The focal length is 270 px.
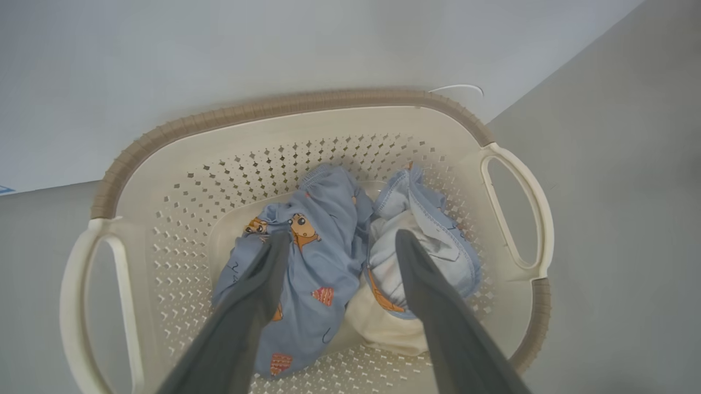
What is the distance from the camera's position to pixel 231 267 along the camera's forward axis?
23.9 centimetres

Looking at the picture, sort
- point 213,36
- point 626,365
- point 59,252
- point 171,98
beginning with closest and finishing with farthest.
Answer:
point 213,36, point 171,98, point 59,252, point 626,365

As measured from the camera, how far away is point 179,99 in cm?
16.7

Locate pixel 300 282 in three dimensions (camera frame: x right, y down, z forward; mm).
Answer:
(-40, 76, 224)

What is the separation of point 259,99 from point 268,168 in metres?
0.074

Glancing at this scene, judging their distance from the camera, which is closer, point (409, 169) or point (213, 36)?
point (213, 36)

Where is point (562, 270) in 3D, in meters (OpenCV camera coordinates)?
(0.284, 0.104, 0.350)

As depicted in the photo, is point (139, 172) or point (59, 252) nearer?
point (139, 172)

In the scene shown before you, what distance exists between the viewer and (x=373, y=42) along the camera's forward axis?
6.31 inches

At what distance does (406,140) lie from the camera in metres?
0.250

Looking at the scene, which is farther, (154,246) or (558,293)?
(558,293)

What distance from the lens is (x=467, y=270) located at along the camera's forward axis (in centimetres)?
21.3

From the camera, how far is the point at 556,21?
0.175 m

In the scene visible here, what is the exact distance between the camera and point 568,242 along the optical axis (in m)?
0.367

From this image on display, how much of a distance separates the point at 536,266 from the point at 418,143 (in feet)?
0.445

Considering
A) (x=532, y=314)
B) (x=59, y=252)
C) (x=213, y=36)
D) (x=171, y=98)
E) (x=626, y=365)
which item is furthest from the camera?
(x=626, y=365)

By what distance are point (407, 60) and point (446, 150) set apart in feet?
0.293

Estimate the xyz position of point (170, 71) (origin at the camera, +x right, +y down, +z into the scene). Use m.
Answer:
(-0.098, -0.066, 0.143)

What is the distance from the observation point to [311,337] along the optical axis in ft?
0.754

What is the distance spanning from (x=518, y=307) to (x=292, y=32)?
9.56 inches

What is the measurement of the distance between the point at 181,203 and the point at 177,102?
83 millimetres

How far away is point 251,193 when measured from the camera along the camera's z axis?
27.2cm

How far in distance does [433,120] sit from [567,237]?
11.91 inches
